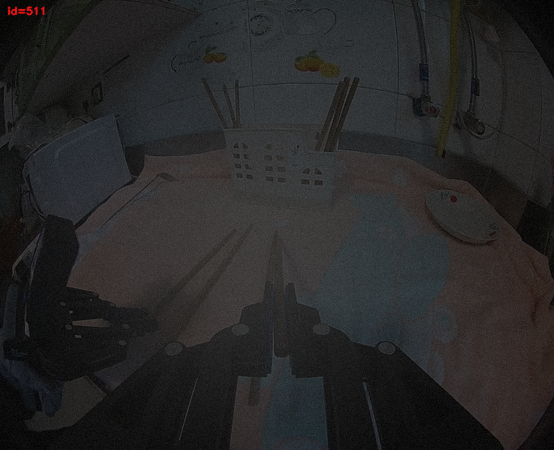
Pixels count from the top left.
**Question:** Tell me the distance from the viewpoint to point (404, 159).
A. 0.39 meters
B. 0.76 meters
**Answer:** A. 0.39 meters

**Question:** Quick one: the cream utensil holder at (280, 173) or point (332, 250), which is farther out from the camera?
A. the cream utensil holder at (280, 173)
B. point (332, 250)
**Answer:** A. the cream utensil holder at (280, 173)

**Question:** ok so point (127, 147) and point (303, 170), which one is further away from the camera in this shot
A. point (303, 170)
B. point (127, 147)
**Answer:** B. point (127, 147)

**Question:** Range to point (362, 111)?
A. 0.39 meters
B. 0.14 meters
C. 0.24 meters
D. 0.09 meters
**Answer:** A. 0.39 meters

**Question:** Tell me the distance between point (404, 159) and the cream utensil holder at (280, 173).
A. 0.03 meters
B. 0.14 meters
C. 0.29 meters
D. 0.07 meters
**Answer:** C. 0.29 meters

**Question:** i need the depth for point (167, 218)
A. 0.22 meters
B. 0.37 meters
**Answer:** B. 0.37 meters

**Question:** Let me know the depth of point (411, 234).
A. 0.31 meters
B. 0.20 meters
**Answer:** A. 0.31 meters

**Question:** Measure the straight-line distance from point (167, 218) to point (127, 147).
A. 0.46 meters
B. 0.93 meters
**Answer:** A. 0.46 meters

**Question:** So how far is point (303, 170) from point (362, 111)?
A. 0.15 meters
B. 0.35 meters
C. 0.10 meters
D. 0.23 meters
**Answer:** D. 0.23 meters

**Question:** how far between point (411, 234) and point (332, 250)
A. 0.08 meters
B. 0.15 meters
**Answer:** B. 0.15 meters

